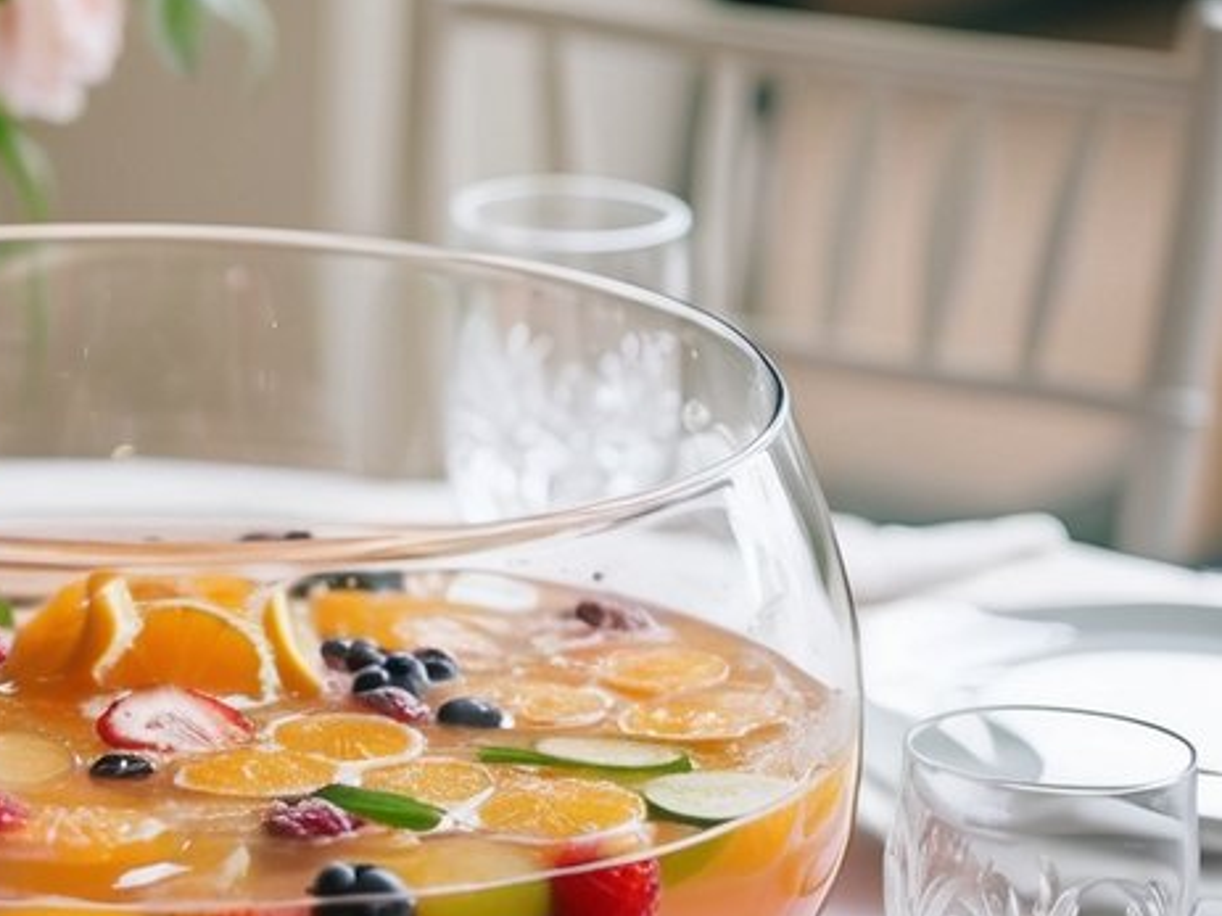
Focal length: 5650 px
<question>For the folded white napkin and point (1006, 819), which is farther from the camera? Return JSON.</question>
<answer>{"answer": "folded white napkin"}</answer>
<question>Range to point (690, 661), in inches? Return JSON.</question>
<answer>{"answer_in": 45.1}</answer>
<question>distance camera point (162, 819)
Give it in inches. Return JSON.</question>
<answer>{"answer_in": 41.2}</answer>
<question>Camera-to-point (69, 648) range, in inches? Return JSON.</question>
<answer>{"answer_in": 44.1}</answer>
